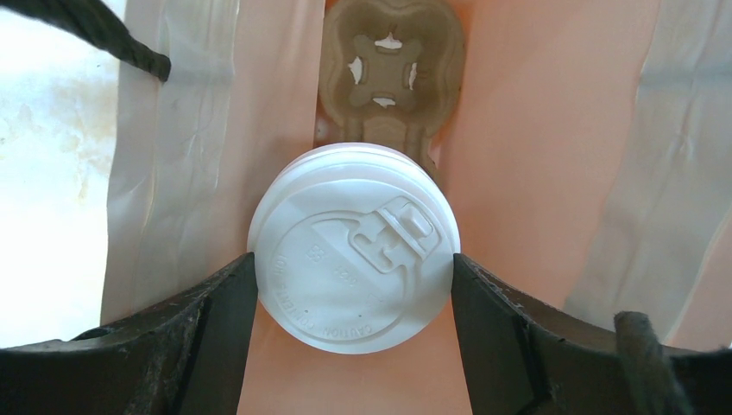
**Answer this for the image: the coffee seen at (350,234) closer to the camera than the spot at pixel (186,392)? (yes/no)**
No.

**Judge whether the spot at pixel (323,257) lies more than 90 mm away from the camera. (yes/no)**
Yes.

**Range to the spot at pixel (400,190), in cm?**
Approx. 13.1 cm.

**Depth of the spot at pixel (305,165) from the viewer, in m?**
Approx. 0.135 m.

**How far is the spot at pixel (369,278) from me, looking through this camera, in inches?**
Approx. 5.7 in.

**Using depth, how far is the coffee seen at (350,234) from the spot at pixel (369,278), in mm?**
Approx. 20 mm.

